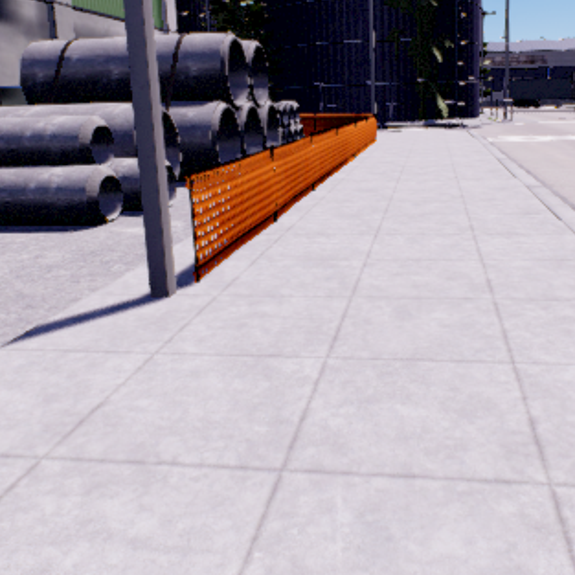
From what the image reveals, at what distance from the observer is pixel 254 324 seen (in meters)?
4.88

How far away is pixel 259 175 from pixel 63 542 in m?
5.69

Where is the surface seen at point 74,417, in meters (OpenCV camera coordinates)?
(-1.19, 0.71, 3.70)

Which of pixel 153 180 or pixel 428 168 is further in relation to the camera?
pixel 428 168

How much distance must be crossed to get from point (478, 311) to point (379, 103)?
1560 inches

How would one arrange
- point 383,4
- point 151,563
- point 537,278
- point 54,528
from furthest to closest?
point 383,4 → point 537,278 → point 54,528 → point 151,563

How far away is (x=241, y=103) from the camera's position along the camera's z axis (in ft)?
51.7

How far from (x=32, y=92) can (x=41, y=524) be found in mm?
15383

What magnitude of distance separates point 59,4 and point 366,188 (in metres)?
12.7

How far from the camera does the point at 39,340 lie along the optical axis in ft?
16.0

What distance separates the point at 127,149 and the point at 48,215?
2.60 metres

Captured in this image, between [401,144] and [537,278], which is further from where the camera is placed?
[401,144]

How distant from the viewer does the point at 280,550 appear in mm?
2541

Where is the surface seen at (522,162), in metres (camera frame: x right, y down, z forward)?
(7.01, -3.73, 16.43)

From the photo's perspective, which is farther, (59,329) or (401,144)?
(401,144)

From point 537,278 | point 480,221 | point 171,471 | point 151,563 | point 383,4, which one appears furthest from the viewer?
point 383,4

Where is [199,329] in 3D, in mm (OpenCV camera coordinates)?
(-665, 291, 4857)

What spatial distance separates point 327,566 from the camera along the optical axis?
7.97 ft

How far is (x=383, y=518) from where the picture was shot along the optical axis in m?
2.64

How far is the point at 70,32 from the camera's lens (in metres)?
18.6

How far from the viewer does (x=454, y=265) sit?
6044 mm

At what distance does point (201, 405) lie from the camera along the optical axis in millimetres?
3708

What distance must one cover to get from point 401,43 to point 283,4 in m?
9.85
